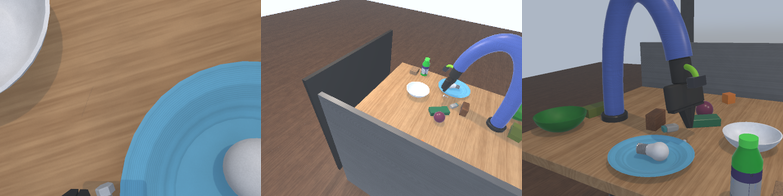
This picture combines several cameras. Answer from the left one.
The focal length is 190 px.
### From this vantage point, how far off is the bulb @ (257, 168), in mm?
120 mm

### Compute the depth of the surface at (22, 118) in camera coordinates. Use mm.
153 mm

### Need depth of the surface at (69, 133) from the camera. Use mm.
154 mm

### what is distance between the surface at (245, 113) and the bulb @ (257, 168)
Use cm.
5.4 cm

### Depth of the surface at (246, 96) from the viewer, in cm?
15.9 cm

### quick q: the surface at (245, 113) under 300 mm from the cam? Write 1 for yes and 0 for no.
1

